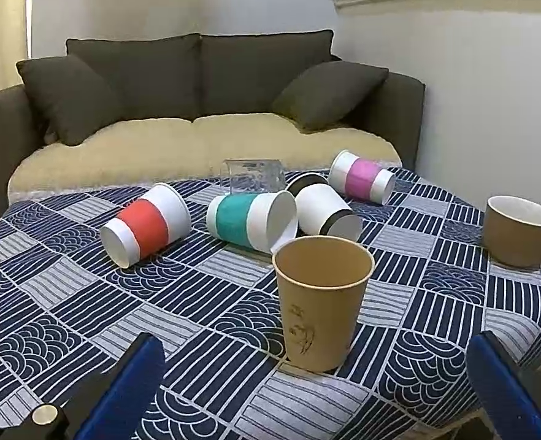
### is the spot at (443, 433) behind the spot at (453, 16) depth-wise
no

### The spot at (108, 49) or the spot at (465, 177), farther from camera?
spot at (108, 49)

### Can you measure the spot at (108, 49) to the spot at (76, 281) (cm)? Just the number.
119.0

